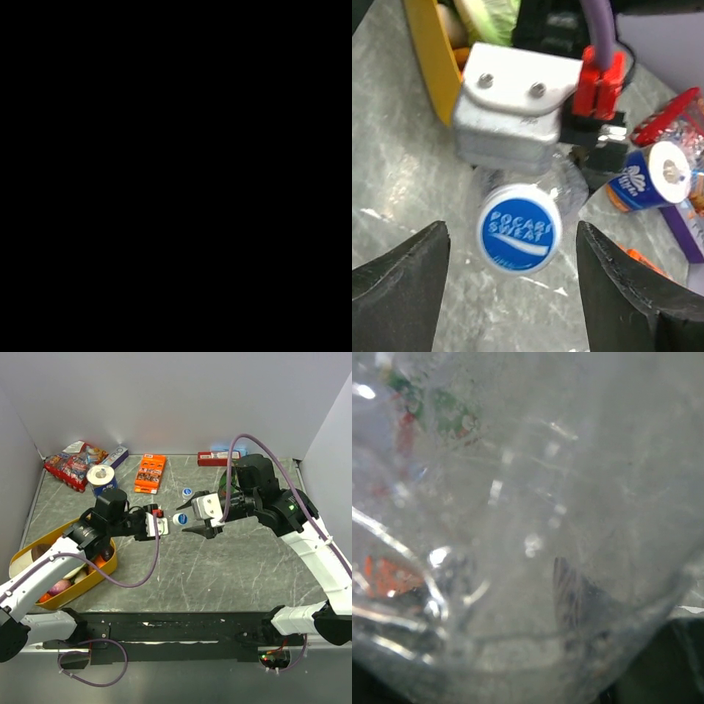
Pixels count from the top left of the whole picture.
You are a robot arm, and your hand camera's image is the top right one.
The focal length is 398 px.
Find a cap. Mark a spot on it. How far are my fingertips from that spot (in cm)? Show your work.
Where the fingertips would meet: at (510, 231), depth ≈ 14.9 cm
Cap: at (518, 229), depth ≈ 13.3 cm
Ahead = object depth − fingertip depth = 13.3 − 14.9 = -1.6 cm
Right of the fingertips ≈ 0.3 cm
Down from the fingertips ≈ -0.3 cm
Straight-line distance = √(ahead² + right² + down²) = √((-1.6)² + 0.3² + (-0.3)²) = 1.7 cm
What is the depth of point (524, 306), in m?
0.564
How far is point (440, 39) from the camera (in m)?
0.463
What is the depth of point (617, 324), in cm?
8.1
